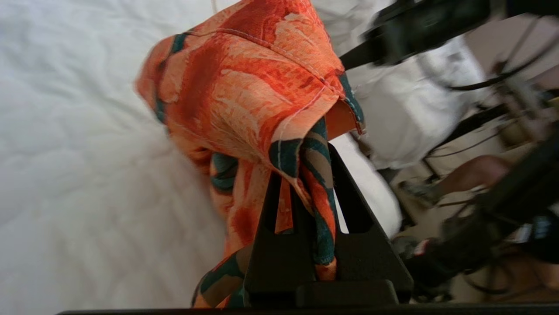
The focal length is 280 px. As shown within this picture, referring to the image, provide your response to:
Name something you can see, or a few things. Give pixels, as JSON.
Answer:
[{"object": "shirt", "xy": [244, 88]}]

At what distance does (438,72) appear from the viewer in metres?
1.20
